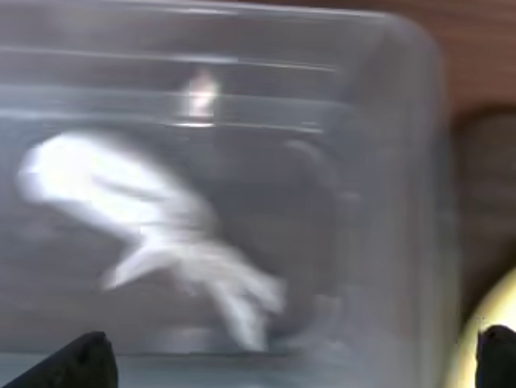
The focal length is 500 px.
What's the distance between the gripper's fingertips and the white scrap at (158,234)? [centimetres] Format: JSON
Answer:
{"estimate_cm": 13.9}
